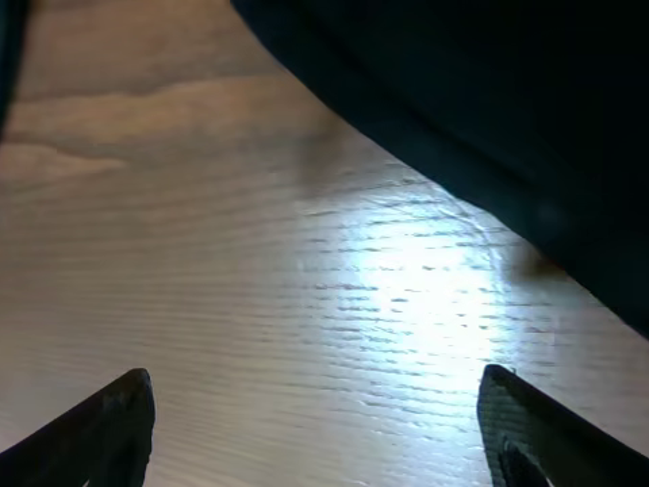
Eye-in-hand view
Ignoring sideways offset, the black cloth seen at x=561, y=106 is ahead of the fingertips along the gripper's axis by 20 millimeters.
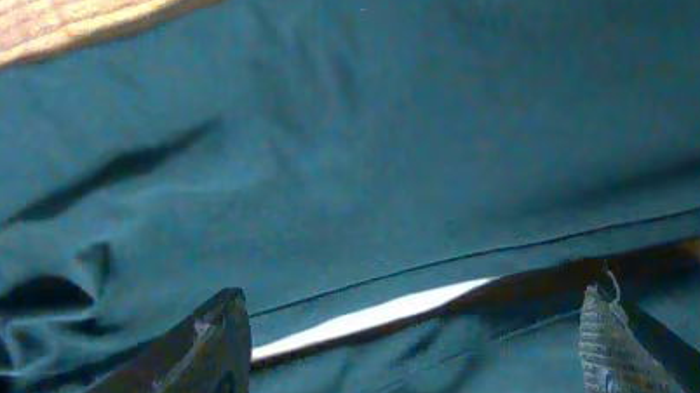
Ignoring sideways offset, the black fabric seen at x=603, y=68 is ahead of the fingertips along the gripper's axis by 103 millimeters.
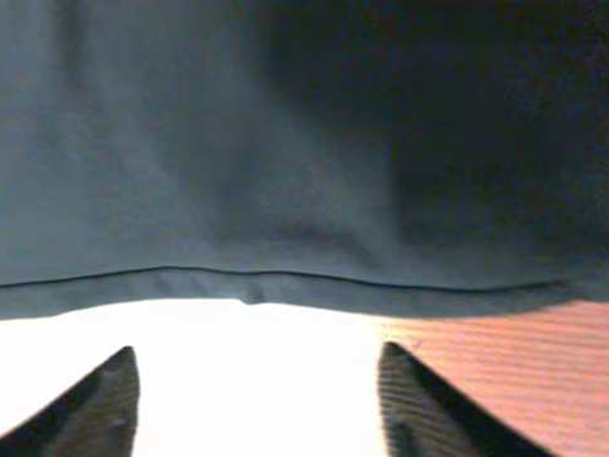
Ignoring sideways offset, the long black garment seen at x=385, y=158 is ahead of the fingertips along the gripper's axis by 47 millimeters.
